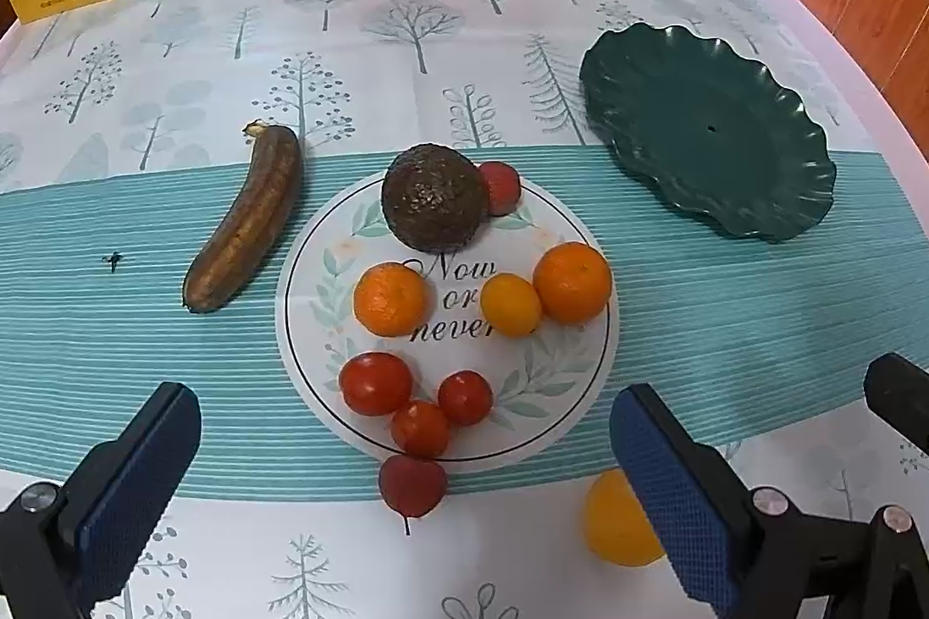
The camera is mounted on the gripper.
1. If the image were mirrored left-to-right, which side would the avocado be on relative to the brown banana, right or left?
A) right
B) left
B)
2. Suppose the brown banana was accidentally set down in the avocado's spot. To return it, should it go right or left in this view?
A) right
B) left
B)
